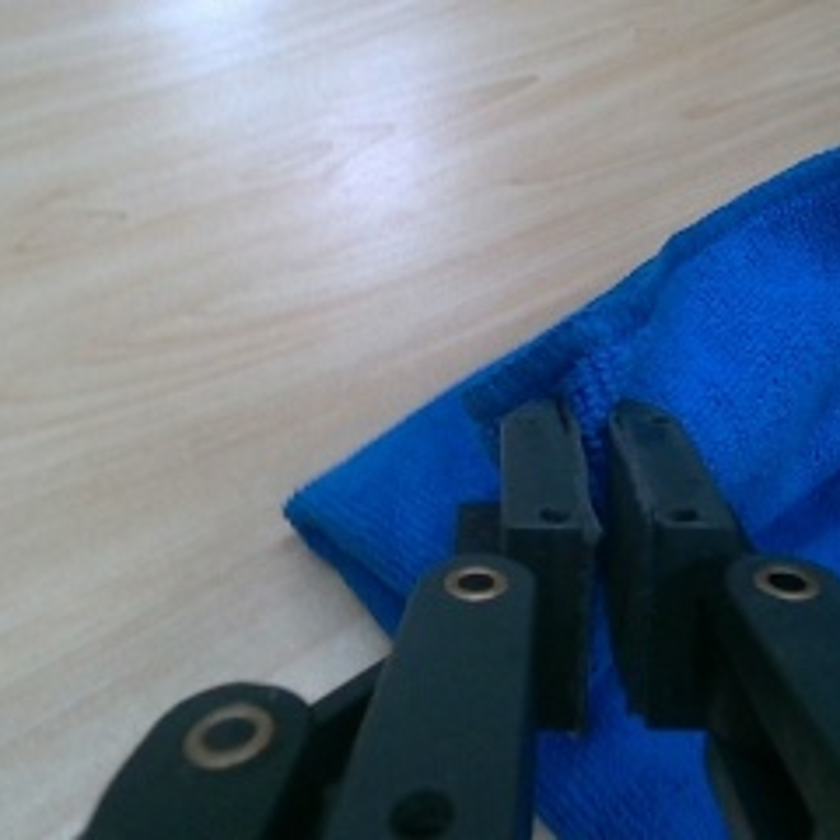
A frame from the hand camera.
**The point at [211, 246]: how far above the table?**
0.00 meters.

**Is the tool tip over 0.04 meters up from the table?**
Yep.

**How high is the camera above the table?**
0.16 meters.

